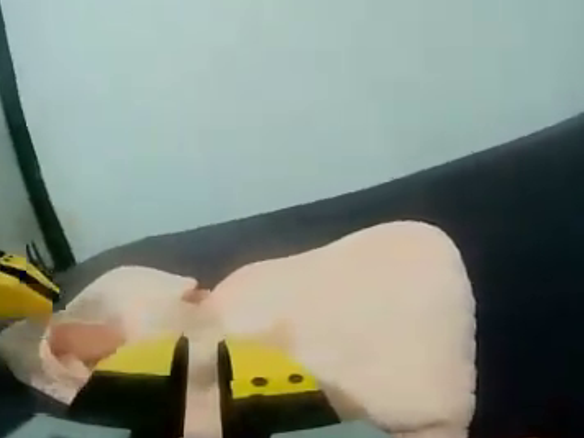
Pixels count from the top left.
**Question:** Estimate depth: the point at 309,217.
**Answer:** About 19.0 inches.

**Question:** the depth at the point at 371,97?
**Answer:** Around 19.8 inches.

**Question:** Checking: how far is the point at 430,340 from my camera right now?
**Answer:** Approximately 5.9 inches.

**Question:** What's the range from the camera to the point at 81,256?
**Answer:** It's about 34.5 inches away.

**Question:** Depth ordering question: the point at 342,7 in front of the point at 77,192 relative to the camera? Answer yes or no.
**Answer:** Yes

